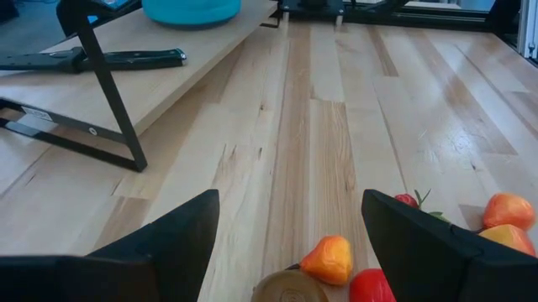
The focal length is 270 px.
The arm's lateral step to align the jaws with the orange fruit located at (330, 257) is 2.8 cm to the right.
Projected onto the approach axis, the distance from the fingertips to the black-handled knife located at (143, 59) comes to 21.5 cm.
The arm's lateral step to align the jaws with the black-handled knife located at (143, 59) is 15.0 cm to the left.
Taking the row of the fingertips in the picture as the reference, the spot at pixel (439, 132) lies above it.
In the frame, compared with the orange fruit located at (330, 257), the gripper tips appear higher.
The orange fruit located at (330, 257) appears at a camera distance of 17.4 cm.
